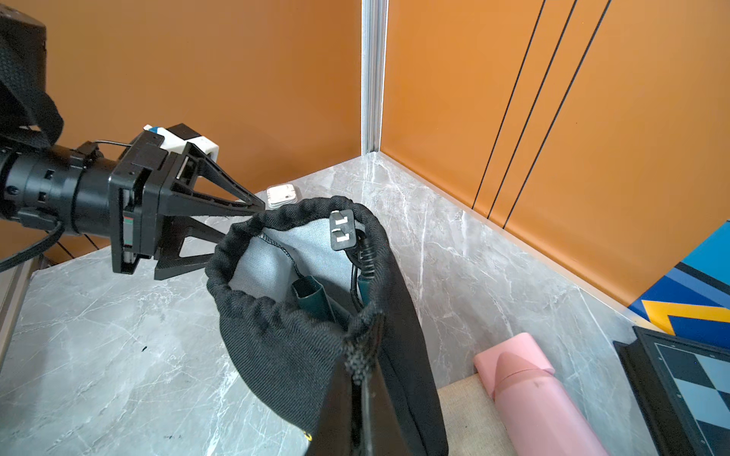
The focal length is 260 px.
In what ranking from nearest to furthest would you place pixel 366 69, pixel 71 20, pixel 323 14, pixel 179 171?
1. pixel 179 171
2. pixel 71 20
3. pixel 323 14
4. pixel 366 69

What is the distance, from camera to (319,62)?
564 mm

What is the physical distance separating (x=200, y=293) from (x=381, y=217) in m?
0.328

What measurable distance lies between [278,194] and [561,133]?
49.9cm

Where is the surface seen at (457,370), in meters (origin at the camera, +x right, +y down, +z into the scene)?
(0.121, 0.166, 0.307)

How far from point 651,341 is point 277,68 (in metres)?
0.693

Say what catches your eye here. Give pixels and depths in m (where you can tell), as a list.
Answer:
- teal dryer [312,295]
- pink dryer [529,379]: 0.240 m
- black bag [284,355]

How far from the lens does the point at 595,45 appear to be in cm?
31.8

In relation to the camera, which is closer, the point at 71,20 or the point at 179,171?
the point at 179,171

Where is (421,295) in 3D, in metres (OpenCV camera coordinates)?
(0.096, 0.101, 0.380)

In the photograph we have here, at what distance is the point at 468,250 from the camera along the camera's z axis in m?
0.444

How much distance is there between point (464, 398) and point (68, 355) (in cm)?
48.4

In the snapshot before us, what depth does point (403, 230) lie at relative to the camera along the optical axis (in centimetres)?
48.2

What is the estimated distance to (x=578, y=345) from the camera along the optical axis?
0.328m

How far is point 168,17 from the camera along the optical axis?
1.316 feet

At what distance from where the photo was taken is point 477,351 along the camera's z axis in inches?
12.71

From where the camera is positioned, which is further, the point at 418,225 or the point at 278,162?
the point at 278,162

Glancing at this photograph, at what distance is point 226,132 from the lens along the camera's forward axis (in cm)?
52.9
